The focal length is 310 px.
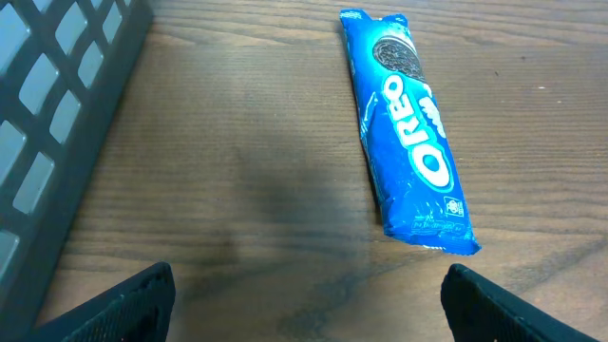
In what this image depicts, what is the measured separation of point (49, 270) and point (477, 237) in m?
0.243

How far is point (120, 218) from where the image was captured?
7.17 inches

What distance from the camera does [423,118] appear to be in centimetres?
19.9

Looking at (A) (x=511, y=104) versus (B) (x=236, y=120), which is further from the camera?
(A) (x=511, y=104)

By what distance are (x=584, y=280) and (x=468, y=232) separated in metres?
0.083

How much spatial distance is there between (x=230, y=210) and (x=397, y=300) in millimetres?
111

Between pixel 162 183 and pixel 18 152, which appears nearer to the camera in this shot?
pixel 18 152

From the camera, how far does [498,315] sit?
0.223 feet

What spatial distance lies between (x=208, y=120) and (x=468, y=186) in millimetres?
187

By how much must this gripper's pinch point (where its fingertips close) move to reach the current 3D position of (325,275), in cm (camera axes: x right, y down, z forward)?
(1.2, 2.6, 8.1)

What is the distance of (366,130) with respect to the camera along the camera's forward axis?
0.212 meters

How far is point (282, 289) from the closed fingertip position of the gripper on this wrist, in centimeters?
8.3

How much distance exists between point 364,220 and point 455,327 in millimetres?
107

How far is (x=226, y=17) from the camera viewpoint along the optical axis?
0.272 meters

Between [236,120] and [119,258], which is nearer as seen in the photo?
[119,258]

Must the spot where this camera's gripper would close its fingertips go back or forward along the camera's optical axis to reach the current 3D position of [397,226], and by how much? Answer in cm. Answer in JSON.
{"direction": "forward", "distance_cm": 7.0}

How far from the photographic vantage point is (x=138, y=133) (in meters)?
0.210

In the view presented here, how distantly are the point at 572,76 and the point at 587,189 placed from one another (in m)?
0.116

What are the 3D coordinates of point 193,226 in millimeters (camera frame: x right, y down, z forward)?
(-67, 33, 183)

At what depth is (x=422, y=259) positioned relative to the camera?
7.25 inches

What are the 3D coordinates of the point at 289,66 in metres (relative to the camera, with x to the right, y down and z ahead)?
(-0.014, -0.085, 0.250)

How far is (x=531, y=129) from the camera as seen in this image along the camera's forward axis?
0.779ft

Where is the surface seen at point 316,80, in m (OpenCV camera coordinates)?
(0.008, -0.072, 0.245)

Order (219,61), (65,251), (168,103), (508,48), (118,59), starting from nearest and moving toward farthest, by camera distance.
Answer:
1. (65,251)
2. (118,59)
3. (168,103)
4. (219,61)
5. (508,48)

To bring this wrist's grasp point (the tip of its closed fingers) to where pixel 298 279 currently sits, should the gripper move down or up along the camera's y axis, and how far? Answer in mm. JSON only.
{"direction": "down", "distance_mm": 27}

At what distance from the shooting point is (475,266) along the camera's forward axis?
0.606 feet

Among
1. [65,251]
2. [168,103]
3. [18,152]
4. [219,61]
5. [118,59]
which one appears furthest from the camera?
[219,61]
